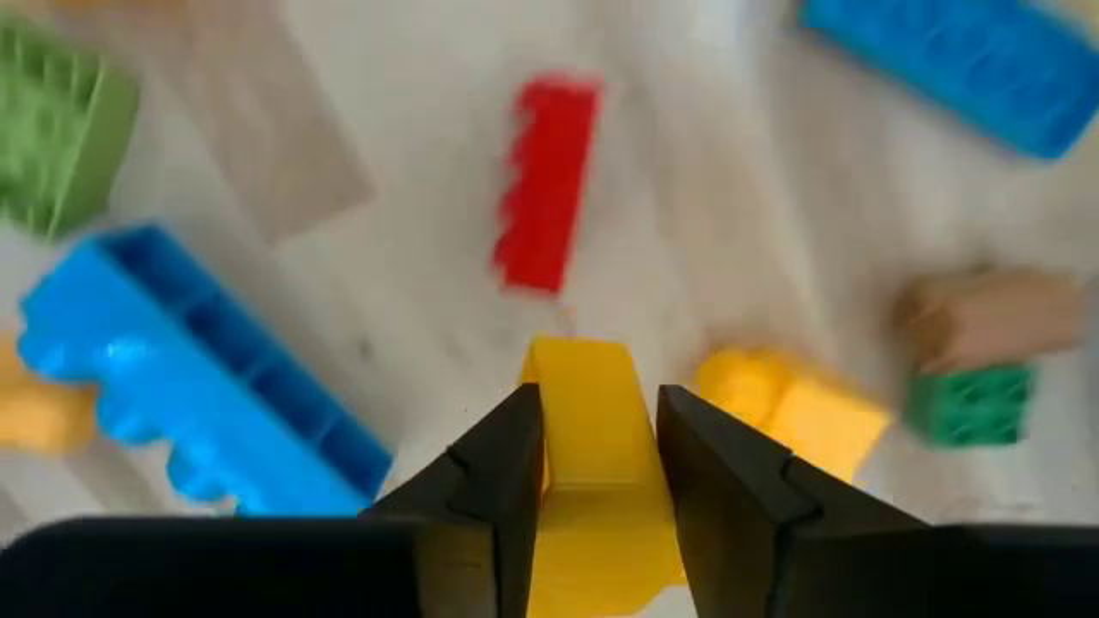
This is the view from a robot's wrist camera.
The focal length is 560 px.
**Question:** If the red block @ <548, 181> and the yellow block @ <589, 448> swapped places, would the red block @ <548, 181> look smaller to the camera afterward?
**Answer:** No.

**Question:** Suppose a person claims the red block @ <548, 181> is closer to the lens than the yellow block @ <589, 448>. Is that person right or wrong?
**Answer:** Wrong.

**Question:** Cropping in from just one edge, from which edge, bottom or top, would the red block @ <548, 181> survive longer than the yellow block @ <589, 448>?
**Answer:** Bottom.

